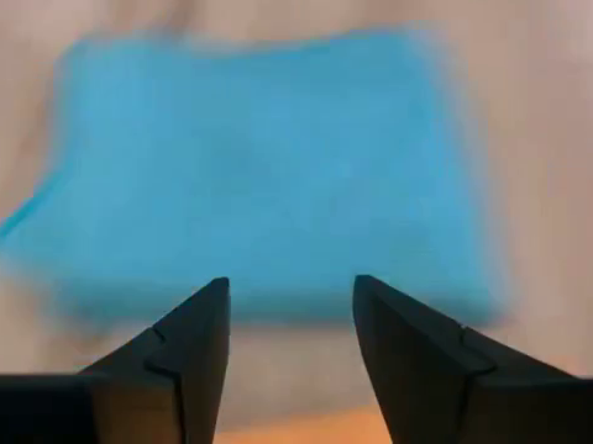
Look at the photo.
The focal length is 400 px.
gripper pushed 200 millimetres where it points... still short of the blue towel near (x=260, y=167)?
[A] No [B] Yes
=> [A] No
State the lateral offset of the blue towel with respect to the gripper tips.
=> 7 millimetres left
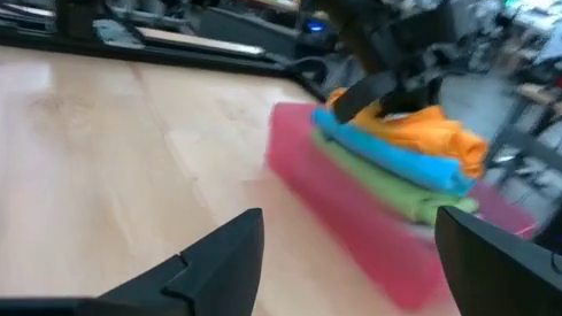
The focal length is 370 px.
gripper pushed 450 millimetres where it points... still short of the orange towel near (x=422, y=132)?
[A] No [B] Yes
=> [A] No
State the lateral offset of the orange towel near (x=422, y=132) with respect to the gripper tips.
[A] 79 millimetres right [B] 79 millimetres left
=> [A] 79 millimetres right
